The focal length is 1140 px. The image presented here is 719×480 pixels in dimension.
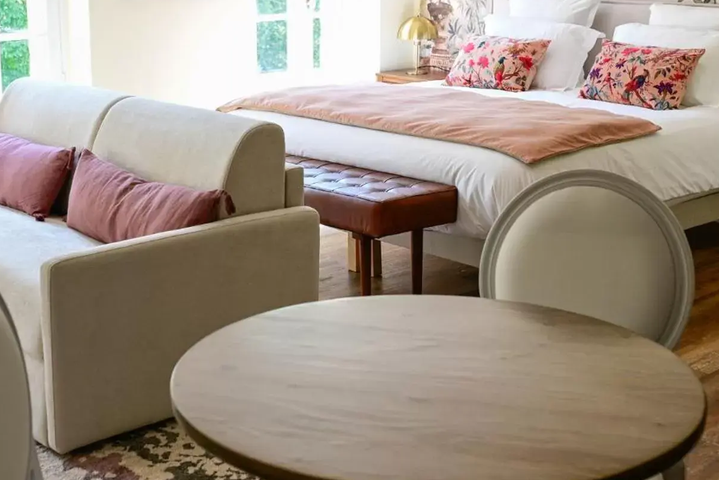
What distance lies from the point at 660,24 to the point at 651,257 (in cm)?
359

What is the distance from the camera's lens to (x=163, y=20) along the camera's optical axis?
584 centimetres

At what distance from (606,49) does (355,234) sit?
194 centimetres

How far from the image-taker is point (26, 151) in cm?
393

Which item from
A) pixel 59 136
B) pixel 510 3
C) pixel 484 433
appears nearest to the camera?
pixel 484 433

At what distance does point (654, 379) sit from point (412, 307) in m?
0.49

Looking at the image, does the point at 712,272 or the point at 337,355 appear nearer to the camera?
the point at 337,355

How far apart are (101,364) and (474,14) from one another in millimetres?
4246

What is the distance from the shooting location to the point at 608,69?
533 cm

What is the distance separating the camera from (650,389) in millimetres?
1757

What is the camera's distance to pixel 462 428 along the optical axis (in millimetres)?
1622

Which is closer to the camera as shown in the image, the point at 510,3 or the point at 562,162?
the point at 562,162

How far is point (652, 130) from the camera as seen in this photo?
4.66 meters

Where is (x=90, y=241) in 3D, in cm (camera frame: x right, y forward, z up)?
(-84, 351, -1)

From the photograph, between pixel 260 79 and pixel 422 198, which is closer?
pixel 422 198

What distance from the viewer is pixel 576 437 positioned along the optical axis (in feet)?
5.24

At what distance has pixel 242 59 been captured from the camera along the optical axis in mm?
6288

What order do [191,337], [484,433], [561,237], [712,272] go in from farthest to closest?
[712,272], [191,337], [561,237], [484,433]

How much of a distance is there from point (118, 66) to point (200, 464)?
10.2ft

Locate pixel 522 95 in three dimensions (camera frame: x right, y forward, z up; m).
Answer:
(0.78, 5.51, 0.70)

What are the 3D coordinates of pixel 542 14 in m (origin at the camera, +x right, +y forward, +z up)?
(0.96, 6.02, 1.19)

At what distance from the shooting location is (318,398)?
5.59 ft

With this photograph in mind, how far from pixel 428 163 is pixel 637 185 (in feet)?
6.56
